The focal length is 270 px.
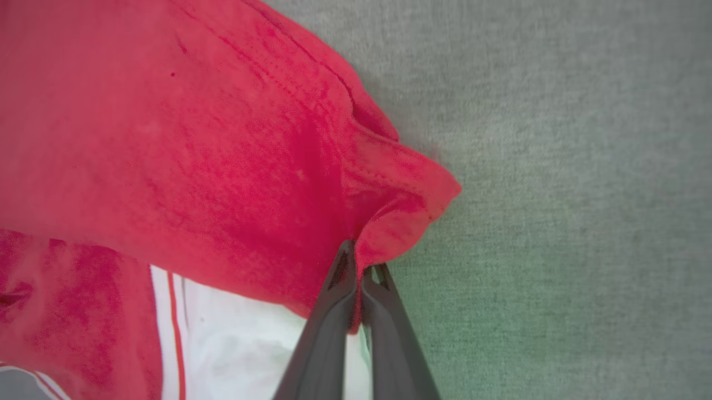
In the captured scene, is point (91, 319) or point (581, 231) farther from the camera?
point (91, 319)

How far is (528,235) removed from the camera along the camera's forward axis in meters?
0.110

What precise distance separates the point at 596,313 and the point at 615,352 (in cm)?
1.9

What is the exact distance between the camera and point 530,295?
0.362 feet

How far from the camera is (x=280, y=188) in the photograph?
0.389ft

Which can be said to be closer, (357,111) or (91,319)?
(357,111)

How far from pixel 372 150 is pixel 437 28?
61mm

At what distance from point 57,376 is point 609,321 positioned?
0.287 metres

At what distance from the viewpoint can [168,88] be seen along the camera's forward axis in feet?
0.415

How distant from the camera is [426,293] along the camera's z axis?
0.385 ft

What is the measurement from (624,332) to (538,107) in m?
0.097

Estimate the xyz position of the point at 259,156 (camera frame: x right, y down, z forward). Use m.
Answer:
(-0.042, -0.019, 0.120)

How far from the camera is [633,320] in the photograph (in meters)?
0.104

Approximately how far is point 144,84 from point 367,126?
0.111 metres

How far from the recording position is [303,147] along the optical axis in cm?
11.5

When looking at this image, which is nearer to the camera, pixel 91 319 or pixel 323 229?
pixel 323 229

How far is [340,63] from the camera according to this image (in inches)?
4.45

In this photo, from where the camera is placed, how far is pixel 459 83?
0.113 meters

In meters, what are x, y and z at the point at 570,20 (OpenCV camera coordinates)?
(0.087, -0.072, 0.106)

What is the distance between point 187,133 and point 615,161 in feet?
0.598

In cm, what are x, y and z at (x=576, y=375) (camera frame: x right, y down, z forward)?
(9.2, 7.3, 10.9)
